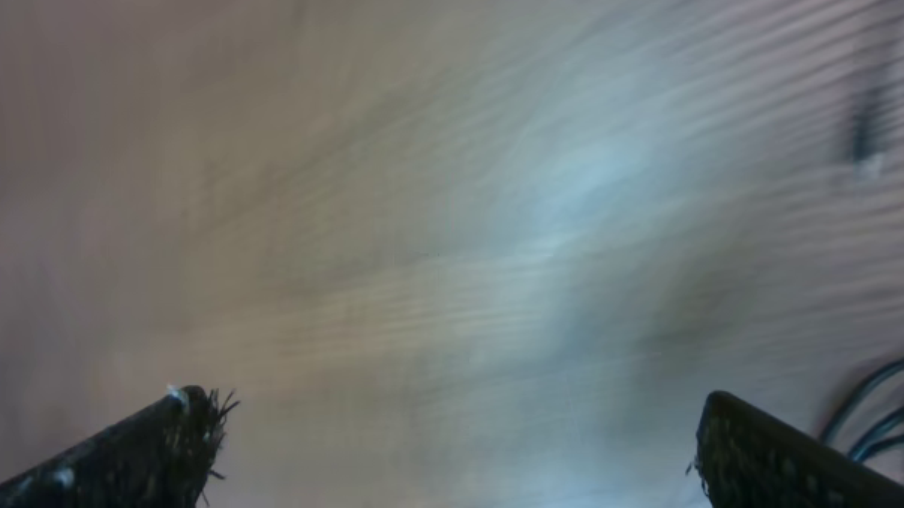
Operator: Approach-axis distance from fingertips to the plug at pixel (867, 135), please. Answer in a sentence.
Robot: The along-axis distance from the fingertips to the plug at pixel (867, 135) works out to 177 mm.
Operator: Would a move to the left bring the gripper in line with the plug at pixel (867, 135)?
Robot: Nope
